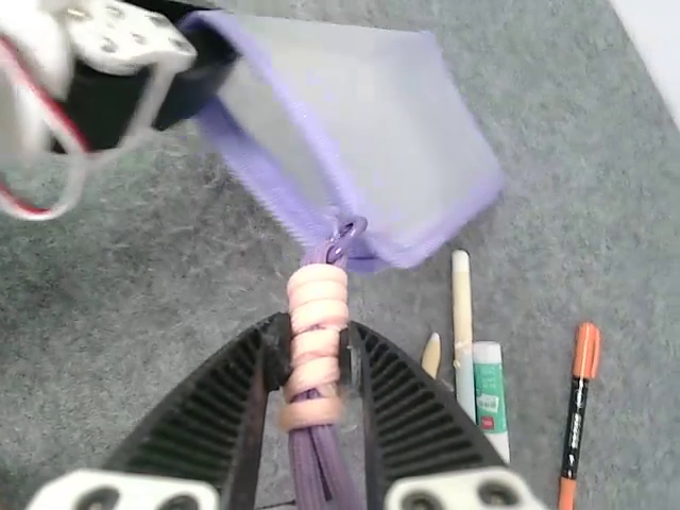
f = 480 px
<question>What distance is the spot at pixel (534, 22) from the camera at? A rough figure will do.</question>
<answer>39 cm</answer>
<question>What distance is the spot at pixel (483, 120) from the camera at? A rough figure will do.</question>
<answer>36 cm</answer>
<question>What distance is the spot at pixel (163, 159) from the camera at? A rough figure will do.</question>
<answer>30 cm</answer>
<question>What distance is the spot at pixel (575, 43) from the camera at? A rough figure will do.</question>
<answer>40 cm</answer>
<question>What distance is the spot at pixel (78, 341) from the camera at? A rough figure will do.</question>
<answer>28 cm</answer>
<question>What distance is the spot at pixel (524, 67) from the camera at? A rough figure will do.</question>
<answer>38 cm</answer>
